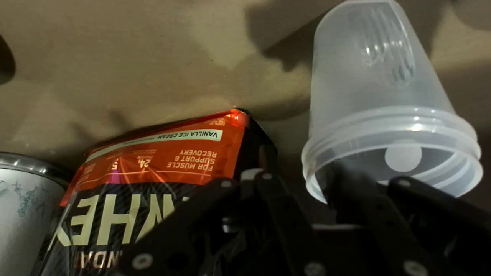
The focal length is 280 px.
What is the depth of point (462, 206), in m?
0.105
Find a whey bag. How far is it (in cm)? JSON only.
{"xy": [142, 173], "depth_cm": 31.1}
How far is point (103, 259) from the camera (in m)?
0.289
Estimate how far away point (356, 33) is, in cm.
18.9
